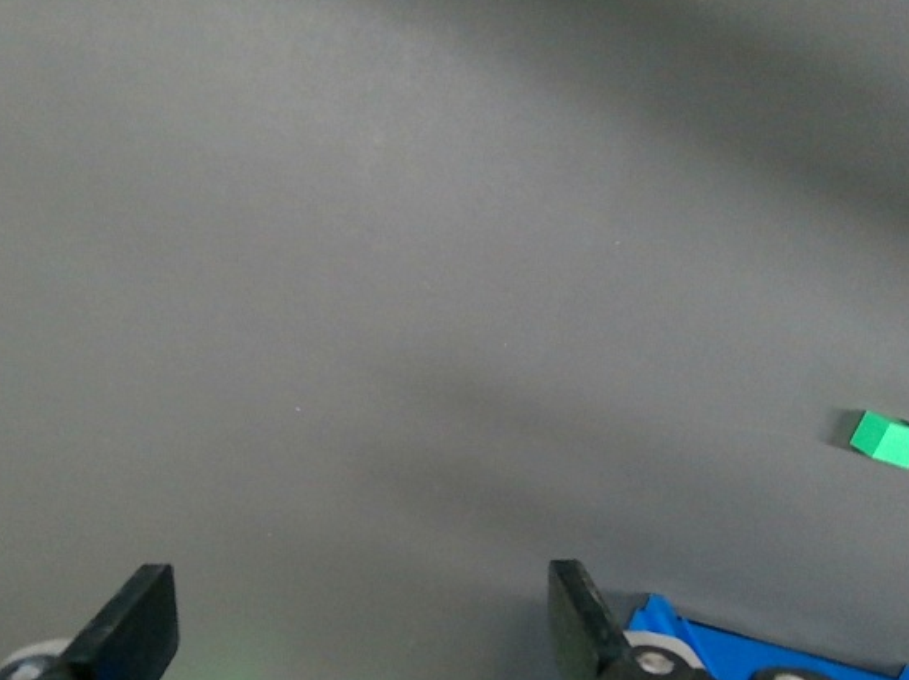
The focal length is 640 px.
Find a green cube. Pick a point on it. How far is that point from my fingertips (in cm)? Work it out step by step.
Where the fingertips would meet: at (364, 604), depth: about 16.4 cm
Green cube: at (886, 439), depth: about 57.7 cm
Forward = object depth - fingertip depth = 57.7 - 16.4 = 41.3 cm
Right of the fingertips: about 45.1 cm
Down from the fingertips: about 0.7 cm
Total distance = sqrt(forward^2 + right^2 + down^2) = sqrt(41.3^2 + 45.1^2 + 0.7^2) = 61.2 cm
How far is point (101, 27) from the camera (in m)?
0.564
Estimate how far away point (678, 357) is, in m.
0.593
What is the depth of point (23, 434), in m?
0.663
